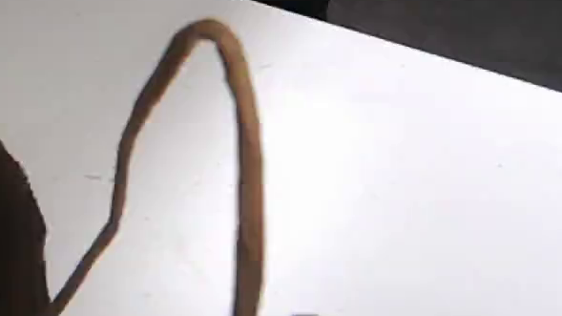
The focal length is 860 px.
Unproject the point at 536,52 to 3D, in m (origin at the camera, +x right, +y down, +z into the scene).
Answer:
(0.591, -0.247, 2.129)

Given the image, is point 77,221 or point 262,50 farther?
point 262,50

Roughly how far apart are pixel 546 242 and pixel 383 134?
135 millimetres

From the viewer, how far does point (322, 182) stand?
60.9 centimetres

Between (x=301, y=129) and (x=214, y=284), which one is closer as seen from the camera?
(x=214, y=284)

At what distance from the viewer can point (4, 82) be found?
64.5 centimetres

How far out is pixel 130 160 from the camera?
1.974ft

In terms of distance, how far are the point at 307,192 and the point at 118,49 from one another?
0.211m

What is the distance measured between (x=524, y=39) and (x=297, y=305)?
5.782ft

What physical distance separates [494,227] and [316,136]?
5.45 inches

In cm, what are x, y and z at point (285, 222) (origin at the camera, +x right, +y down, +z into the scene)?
(0.3, 4.3, 57.7)

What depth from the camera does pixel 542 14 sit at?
225.4cm

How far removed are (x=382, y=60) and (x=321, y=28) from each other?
0.063 m

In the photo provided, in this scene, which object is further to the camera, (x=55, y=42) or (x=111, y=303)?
(x=55, y=42)

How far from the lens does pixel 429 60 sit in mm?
727

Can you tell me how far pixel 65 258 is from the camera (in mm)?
531

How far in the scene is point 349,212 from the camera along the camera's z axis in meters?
0.590

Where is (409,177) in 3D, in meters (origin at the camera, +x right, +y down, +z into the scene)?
(0.089, 0.014, 0.622)

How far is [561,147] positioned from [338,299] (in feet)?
0.762

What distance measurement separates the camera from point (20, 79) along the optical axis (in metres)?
0.651

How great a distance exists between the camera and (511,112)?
2.264 feet
